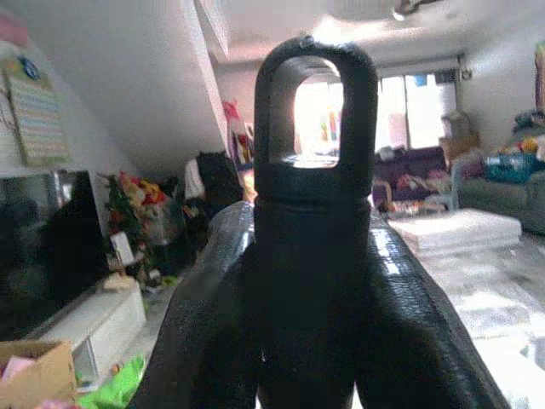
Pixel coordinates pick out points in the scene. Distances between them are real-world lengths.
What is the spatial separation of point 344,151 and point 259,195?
0.02m

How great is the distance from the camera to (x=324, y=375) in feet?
0.21

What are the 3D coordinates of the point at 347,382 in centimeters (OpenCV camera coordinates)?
(1.5, 3.5, 6.6)

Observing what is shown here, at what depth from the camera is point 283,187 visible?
0.06 m

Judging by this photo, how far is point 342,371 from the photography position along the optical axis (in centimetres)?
6.6

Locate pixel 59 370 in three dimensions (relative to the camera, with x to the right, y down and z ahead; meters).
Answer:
(-0.516, 0.413, 0.832)

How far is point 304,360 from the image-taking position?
0.07 m

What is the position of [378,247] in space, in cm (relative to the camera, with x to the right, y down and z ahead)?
(2.2, 1.0, 7.0)

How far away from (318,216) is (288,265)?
11 millimetres

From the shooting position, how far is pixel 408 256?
0.229 ft

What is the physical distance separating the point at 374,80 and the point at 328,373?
0.06 m

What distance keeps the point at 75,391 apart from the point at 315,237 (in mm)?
1059

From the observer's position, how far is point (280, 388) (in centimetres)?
6.8

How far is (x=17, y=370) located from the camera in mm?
744

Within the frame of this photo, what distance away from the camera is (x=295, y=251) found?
0.06 metres

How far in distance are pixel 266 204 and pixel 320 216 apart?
0.01m

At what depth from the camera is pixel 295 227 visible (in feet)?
0.21
